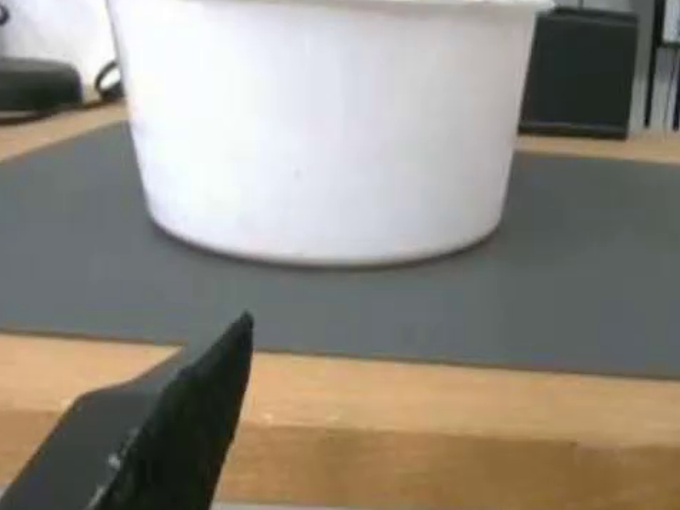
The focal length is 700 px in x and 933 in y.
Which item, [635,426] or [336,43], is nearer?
[635,426]

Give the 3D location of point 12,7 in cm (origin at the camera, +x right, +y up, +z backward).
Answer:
(-37.8, 21.3, -91.8)

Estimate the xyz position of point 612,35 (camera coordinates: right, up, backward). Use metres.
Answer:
(0.276, 0.169, -0.690)

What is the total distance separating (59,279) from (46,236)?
0.057 metres

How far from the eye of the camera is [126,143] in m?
0.578

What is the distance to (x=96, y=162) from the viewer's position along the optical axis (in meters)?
0.515

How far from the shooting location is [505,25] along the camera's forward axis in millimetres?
322

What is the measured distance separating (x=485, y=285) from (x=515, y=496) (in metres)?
0.114

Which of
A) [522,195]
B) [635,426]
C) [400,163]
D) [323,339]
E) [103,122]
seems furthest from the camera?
[103,122]

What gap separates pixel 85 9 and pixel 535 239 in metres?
0.692

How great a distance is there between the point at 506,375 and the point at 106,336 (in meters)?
0.147

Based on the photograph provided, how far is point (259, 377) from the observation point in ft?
0.803

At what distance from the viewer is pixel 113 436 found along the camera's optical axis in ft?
0.327

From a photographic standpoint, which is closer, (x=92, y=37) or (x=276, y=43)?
(x=276, y=43)

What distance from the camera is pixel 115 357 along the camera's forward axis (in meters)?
0.260

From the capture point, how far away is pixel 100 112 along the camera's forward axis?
2.404 ft

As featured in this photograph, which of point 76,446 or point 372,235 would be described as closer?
point 76,446

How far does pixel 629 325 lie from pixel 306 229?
5.73 inches

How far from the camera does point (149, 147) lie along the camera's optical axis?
347mm

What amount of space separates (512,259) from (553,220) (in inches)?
3.25

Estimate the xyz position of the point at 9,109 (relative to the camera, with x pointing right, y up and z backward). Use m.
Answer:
(-0.293, 0.095, -0.698)

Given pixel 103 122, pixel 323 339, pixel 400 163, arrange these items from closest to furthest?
pixel 323 339 → pixel 400 163 → pixel 103 122

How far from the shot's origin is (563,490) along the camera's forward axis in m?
0.212
